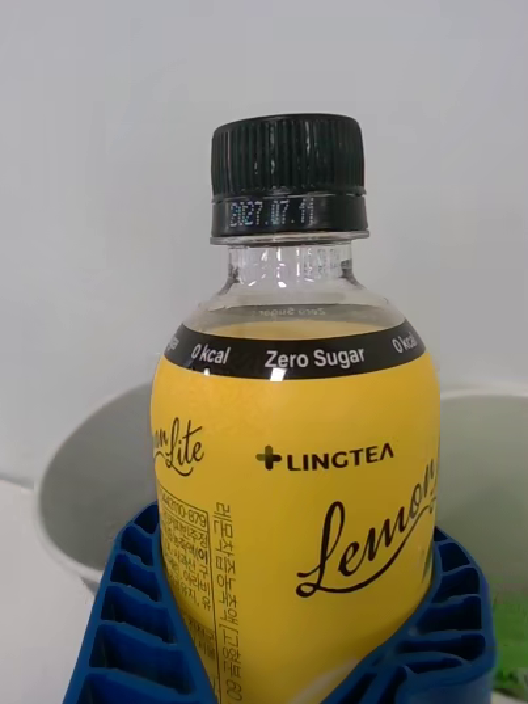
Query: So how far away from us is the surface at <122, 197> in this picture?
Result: 0.358 metres.
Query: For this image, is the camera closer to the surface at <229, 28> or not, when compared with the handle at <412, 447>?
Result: This image doesn't seem to have a handle in it.
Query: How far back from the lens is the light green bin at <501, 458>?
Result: 0.360 metres.
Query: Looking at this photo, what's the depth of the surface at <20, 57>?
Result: 0.335 metres.
